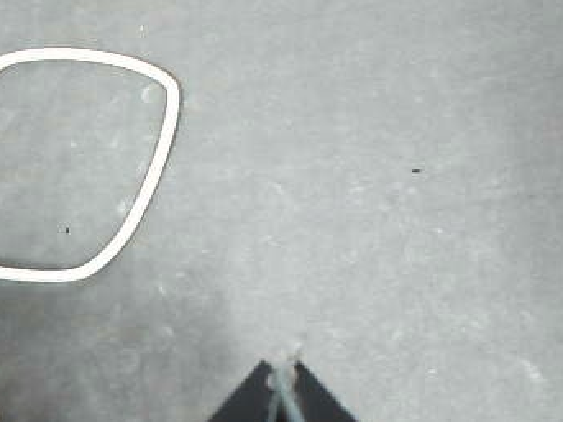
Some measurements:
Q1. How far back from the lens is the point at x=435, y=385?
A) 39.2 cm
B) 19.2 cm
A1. A

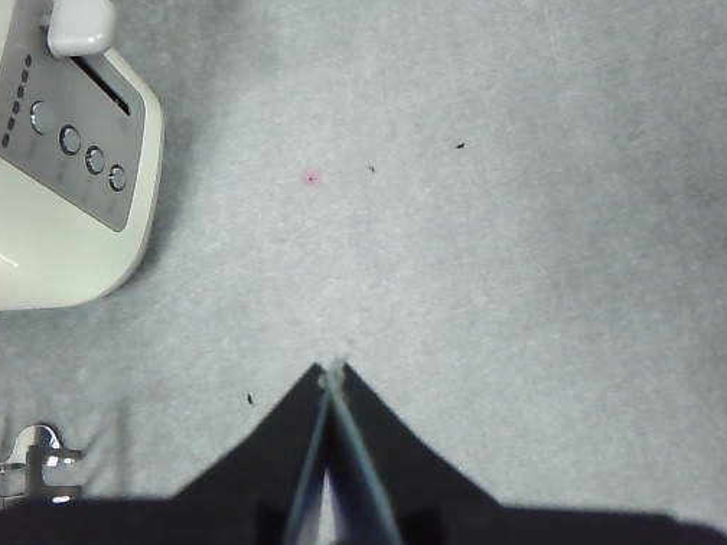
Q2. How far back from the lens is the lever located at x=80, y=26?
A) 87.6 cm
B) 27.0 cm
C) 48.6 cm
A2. B

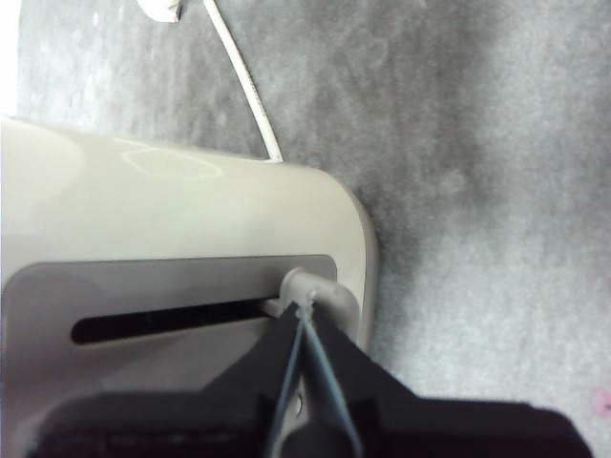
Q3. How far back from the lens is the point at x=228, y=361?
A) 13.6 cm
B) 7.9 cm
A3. A

